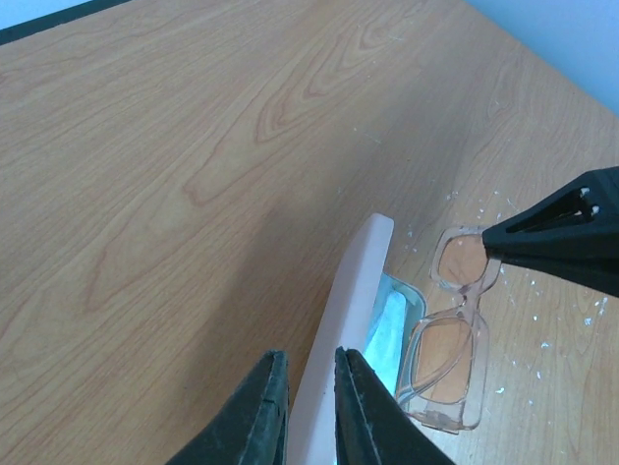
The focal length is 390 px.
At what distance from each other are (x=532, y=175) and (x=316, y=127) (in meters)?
0.30

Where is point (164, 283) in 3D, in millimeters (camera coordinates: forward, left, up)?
(260, 99, -35)

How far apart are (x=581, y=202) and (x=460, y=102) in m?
0.33

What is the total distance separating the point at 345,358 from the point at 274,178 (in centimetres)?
26.8

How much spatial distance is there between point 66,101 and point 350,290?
267 mm

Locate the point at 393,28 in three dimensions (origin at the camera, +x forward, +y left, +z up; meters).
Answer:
(0.552, -0.121, 0.294)

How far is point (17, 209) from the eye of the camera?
24.8cm

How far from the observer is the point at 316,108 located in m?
0.41

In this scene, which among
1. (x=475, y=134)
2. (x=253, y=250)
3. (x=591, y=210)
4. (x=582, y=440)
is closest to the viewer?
(x=591, y=210)

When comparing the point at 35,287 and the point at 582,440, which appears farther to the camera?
the point at 582,440

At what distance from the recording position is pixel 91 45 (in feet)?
1.10

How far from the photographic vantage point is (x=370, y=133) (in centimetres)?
41.8

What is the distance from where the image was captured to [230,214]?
305 mm

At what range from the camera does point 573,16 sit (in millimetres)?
681

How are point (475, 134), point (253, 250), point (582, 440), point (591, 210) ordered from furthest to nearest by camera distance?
point (475, 134)
point (582, 440)
point (253, 250)
point (591, 210)

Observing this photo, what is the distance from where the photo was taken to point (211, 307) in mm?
265

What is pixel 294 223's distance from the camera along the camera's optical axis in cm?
32.4

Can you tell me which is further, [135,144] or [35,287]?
[135,144]

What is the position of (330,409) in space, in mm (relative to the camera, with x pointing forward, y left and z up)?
(180, -10, -83)

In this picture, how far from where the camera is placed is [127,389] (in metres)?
0.22

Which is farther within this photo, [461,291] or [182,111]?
[182,111]

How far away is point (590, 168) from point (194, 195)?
22.53 inches

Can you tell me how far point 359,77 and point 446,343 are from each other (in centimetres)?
34.5
